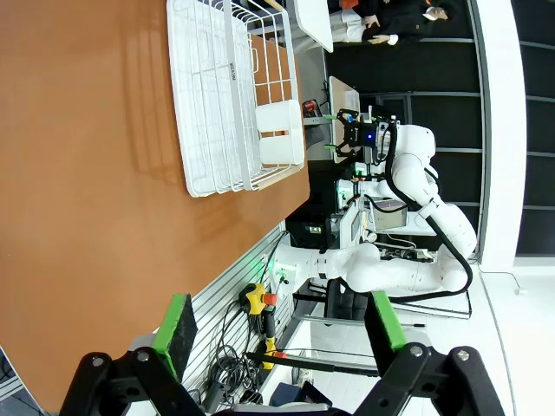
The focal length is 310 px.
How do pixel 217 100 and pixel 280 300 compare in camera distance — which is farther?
pixel 280 300

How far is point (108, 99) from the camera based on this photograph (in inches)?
15.94

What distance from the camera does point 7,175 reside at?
264 mm

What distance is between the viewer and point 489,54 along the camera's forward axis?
8.478 feet

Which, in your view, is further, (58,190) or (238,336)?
(238,336)

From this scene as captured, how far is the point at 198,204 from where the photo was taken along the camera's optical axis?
2.051 feet

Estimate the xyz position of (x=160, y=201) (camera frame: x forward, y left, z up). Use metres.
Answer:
(0.523, 0.203, 0.019)

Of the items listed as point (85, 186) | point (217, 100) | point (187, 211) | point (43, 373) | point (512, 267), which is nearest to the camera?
point (43, 373)

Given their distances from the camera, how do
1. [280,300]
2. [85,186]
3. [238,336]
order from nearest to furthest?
[85,186], [238,336], [280,300]

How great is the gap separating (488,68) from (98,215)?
12.404 feet

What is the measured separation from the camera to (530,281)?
292.9 cm

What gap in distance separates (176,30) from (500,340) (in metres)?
3.379

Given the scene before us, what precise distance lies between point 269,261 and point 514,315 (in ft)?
10.168

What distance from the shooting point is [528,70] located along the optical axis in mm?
2477

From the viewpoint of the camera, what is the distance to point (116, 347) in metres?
0.408

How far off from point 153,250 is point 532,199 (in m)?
4.145

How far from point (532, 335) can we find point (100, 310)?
3550mm

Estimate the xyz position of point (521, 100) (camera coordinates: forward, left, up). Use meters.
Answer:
(2.594, -2.734, 1.251)

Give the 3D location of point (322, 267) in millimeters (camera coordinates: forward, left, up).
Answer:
(1132, -164, -200)

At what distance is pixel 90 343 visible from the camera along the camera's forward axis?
14.35 inches

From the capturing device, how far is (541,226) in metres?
2.993

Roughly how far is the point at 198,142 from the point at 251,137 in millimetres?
214

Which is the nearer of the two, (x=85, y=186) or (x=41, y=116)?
(x=41, y=116)
